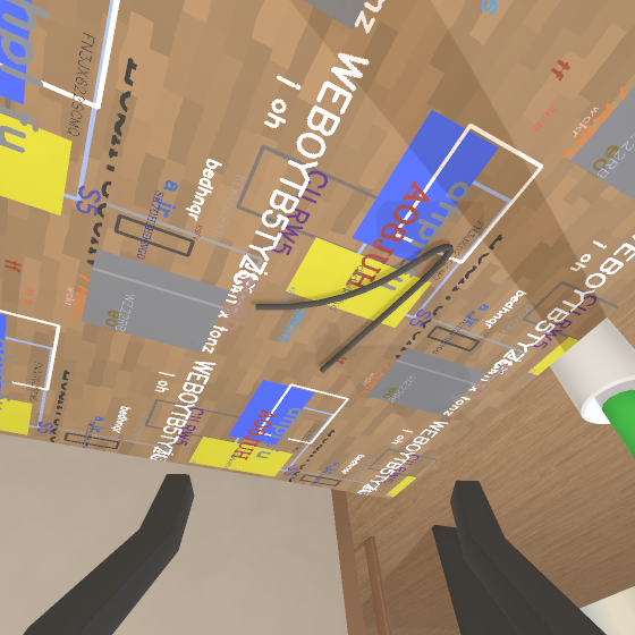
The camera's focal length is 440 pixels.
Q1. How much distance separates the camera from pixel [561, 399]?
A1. The estimated depth of pixel [561, 399] from the camera is 1943 mm.

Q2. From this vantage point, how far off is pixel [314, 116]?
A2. In this image, the depth of pixel [314, 116] is roughly 290 mm.

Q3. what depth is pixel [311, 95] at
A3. From the viewpoint of this photo, pixel [311, 95] is 282 mm away.

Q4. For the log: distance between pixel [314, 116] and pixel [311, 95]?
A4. The 3D distance between pixel [314, 116] and pixel [311, 95] comes to 13 mm.

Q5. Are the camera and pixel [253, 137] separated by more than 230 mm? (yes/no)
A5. yes

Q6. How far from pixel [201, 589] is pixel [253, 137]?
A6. The 3D distance between pixel [253, 137] and pixel [201, 589] comes to 623 mm.

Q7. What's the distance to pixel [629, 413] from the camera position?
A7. From the viewpoint of this photo, pixel [629, 413] is 478 mm away.

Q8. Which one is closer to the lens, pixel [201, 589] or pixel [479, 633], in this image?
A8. Comparing pixel [201, 589] with pixel [479, 633], the nearer to the camera is pixel [201, 589].

